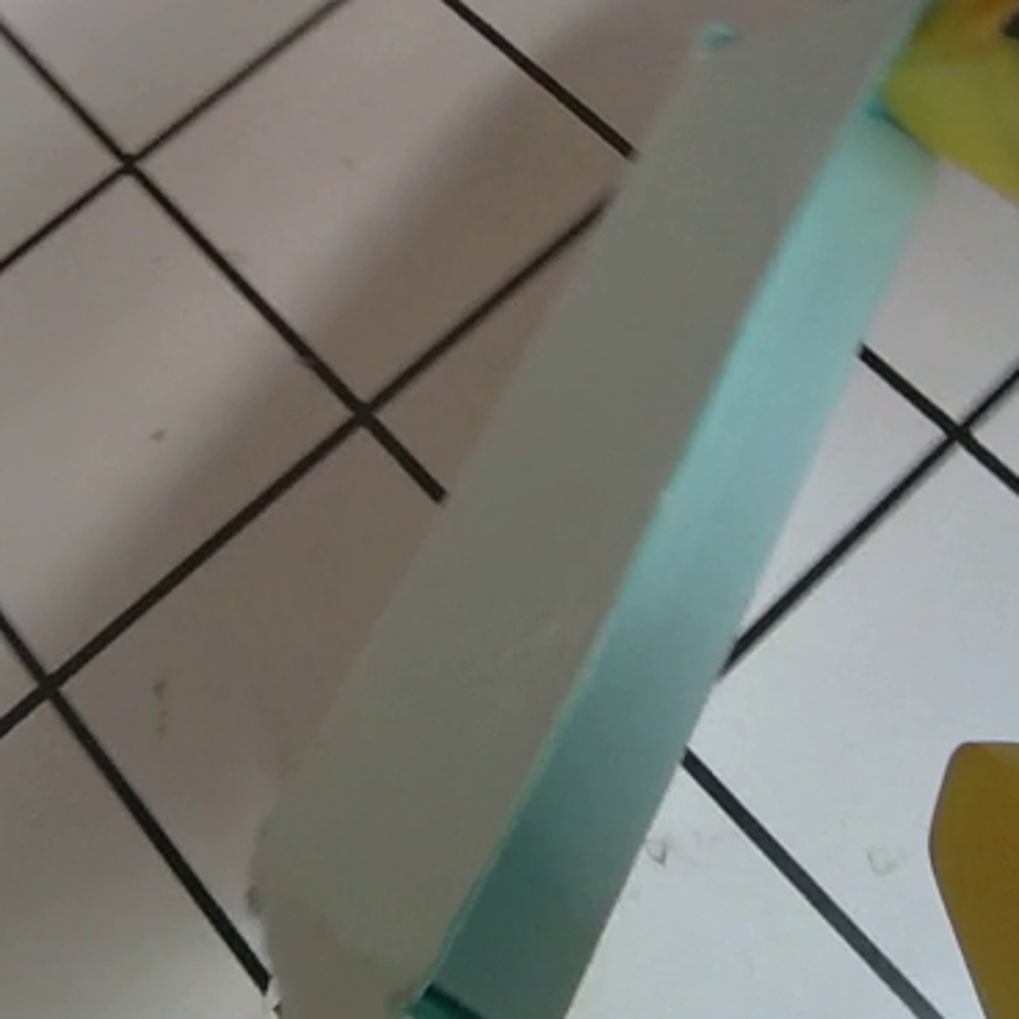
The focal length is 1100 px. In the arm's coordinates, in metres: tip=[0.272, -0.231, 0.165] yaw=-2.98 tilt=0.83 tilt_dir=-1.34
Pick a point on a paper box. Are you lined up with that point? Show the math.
Paper box: pixel (606, 611)
Going straight down, the gripper lands at: (410, 797)
Offset right in the image ≈ 0.021 m
Offset up in the image ≈ 0.019 m
Image right, in the arm's axes = (cos(yaw), sin(yaw)) = (cos(-2.98), sin(-2.98)) = (-0.987, -0.161)
Image up, in the arm's axes = (-sin(yaw), cos(yaw)) = (0.161, -0.987)
Move = offset right · image right + offset up · image up = 0.021 · (-0.987, -0.161) + 0.019 · (0.161, -0.987) = (-0.018, -0.022) m
Target = tip + move = (0.272, -0.231) + (-0.018, -0.022) = (0.254, -0.253) m
Length of the move = √((-0.018)² + (-0.022)²) = 0.028 m
Lined up (within 0.02 m)? 0.028 ≥ 0.02, so no
